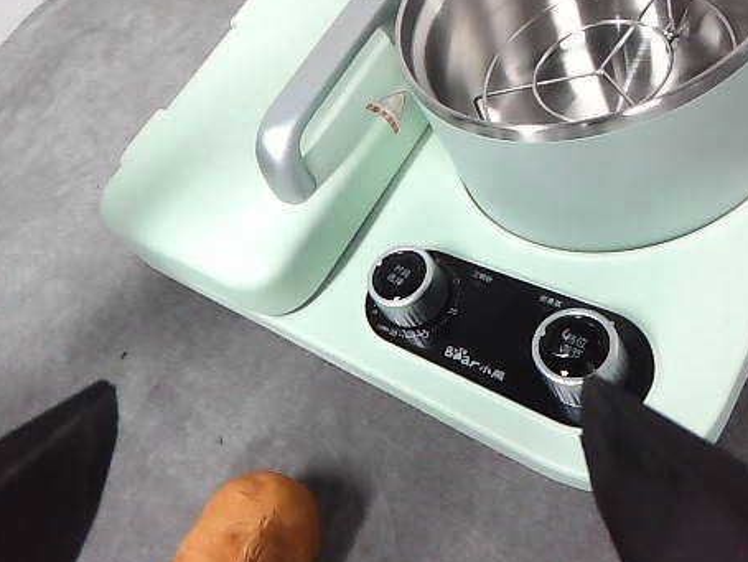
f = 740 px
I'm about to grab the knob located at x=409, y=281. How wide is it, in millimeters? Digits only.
33

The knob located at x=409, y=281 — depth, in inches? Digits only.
13.1

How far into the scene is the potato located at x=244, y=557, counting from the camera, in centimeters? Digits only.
32.3

